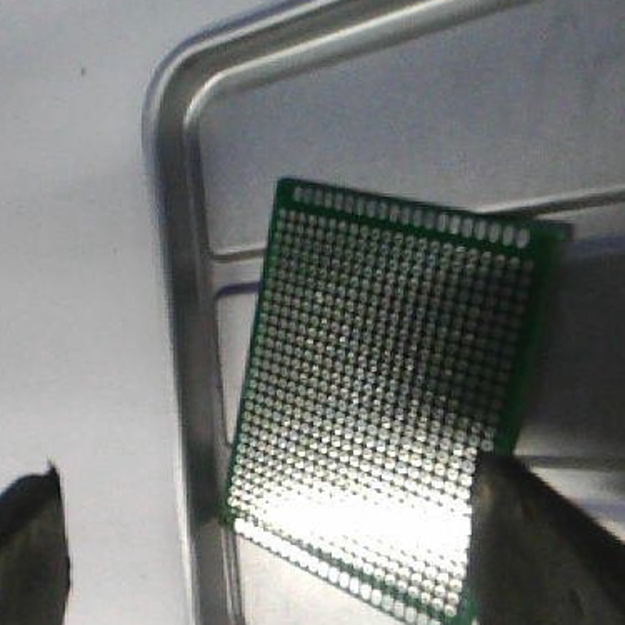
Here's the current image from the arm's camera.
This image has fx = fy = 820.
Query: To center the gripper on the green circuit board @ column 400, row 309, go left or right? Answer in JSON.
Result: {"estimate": "right"}
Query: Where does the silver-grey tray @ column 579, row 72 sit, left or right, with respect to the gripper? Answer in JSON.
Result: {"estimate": "right"}
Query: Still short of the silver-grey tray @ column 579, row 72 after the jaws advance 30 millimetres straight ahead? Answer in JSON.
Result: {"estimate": true}
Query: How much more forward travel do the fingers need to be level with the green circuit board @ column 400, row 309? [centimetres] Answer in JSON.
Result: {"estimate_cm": 4.9}
